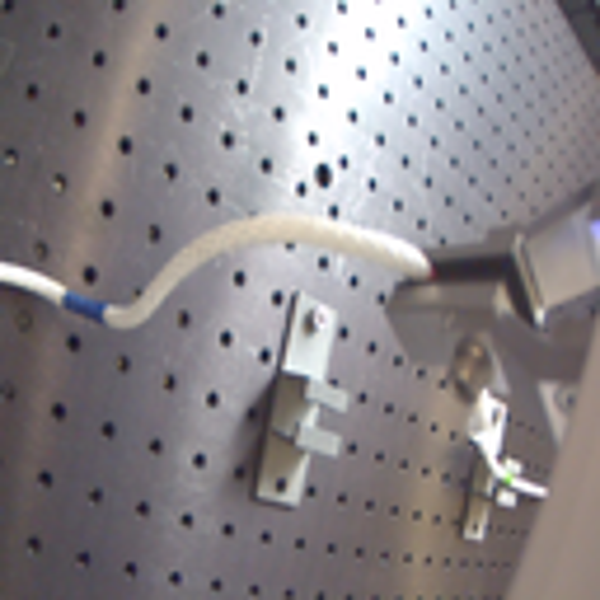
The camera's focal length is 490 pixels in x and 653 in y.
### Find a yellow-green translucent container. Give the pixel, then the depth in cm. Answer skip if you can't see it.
skip

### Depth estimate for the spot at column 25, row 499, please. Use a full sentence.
In this image, the depth of the spot at column 25, row 499 is roughly 19.1 cm.

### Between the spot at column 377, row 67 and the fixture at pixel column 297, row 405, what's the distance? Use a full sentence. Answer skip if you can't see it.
The straight-line distance between the spot at column 377, row 67 and the fixture at pixel column 297, row 405 is 17.1 cm.

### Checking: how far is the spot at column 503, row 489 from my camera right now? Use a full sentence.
The depth of the spot at column 503, row 489 is 36.5 cm.

